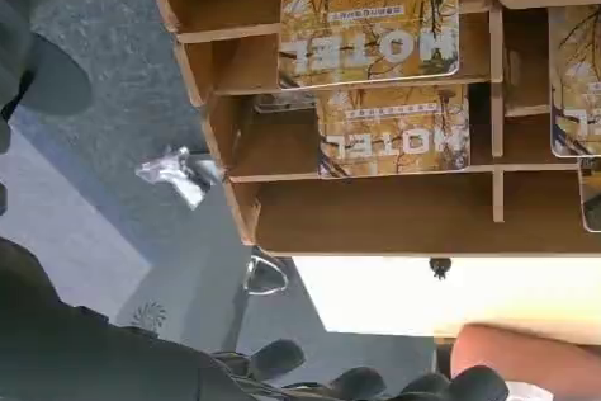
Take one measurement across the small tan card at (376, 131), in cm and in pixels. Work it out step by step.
Actual span ~ 5.1 cm
Edges: (321, 134), (468, 127)
Span in the image = sqrt((468 - 321)**2 + (134 - 127)**2) = 147 px
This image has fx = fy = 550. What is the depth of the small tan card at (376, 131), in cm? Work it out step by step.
Depth = focal length * actual span / span in the image = 550 * 5.1 / 147 = 19.1 cm
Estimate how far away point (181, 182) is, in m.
1.58
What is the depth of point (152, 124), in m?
1.46
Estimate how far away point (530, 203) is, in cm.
20.4
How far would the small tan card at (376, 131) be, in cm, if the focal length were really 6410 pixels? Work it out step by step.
Depth = focal length * actual span / span in the image = 6410 * 5.1 / 147 = 222.4 cm
